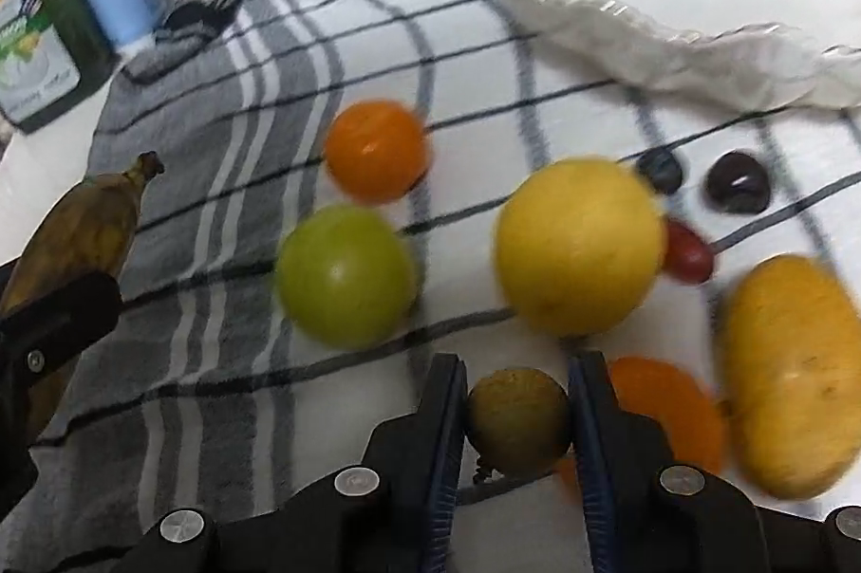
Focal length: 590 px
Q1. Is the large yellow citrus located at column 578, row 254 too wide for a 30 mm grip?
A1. yes

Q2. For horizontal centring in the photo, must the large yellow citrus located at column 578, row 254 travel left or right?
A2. left

